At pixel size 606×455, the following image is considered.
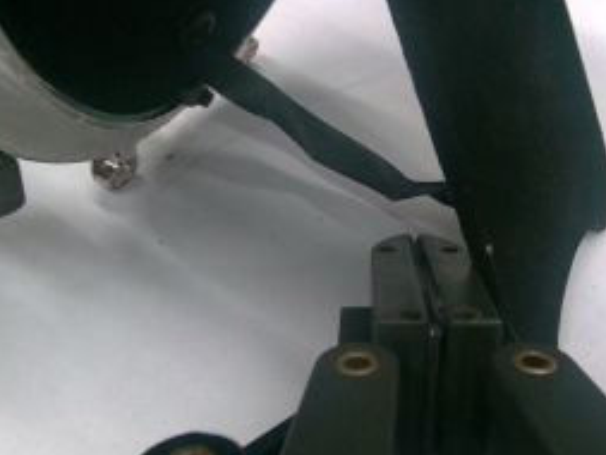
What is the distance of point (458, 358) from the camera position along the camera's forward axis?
0.07 metres

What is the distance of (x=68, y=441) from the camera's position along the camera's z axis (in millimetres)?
109

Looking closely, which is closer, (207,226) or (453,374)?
(453,374)

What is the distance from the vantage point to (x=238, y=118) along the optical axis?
0.533 ft

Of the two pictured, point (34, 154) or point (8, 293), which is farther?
point (8, 293)

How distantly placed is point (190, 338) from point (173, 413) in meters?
0.02

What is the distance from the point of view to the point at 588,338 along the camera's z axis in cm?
11.0

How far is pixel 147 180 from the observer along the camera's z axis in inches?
5.90

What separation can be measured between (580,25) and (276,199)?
131 millimetres

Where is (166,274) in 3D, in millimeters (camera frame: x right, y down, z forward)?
(-32, 11, 131)

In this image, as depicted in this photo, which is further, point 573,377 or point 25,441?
point 25,441

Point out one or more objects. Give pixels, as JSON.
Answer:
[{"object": "thin black strap", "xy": [329, 140]}]

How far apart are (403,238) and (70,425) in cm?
7.8

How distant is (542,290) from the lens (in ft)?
0.29

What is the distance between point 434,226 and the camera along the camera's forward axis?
0.436 feet

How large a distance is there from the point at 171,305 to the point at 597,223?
0.11m

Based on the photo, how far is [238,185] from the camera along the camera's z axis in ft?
0.48

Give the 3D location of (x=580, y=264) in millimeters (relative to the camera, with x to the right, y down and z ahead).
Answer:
(69, 9, 121)
